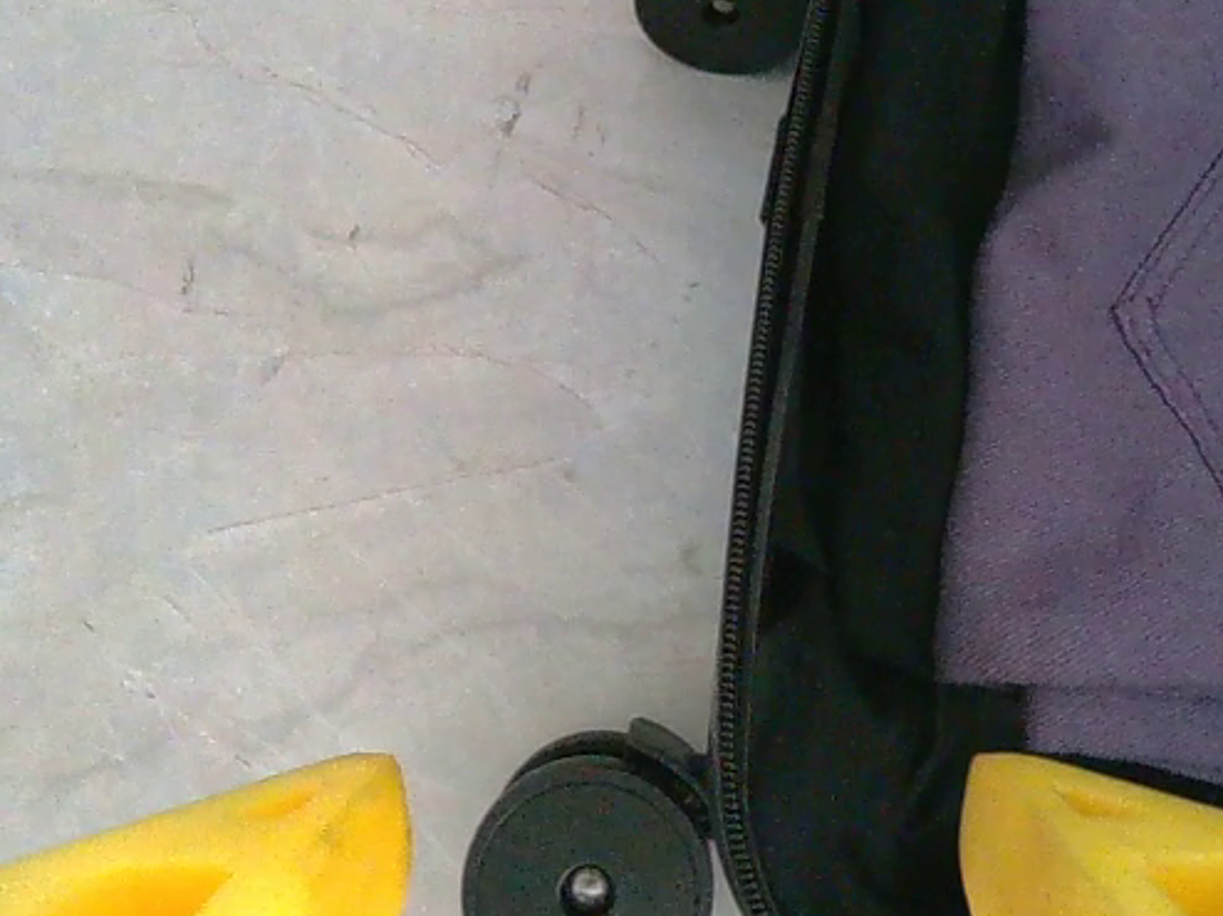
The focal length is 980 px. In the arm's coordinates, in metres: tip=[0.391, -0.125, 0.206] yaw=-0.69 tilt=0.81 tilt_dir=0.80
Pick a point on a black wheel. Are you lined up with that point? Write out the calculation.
Black wheel: pixel (587, 897)
Going straight down, the gripper lands at: (636, 801)
Gap right in the image ≈ -0.010 m
Gap up in the image ≈ -0.020 m
Image right, in the arm's axes = (cos(yaw), sin(yaw)) = (cos(-0.69), sin(-0.69)) = (0.771, -0.637)
Image up, in the arm's axes = (-sin(yaw), cos(yaw)) = (0.637, 0.771)
Move = gap right × image right + gap up × image up = -0.010 × (0.771, -0.637) + (-0.020) × (0.637, 0.771) = (-0.020, -0.009) m
Target = tip + move = (0.391, -0.125) + (-0.020, -0.009) = (0.371, -0.134) m
Length of the move = √((-0.020)² + (-0.009)²) = 0.022 m
Lined up (within 0.02 m)? 0.022 ≥ 0.02, so no
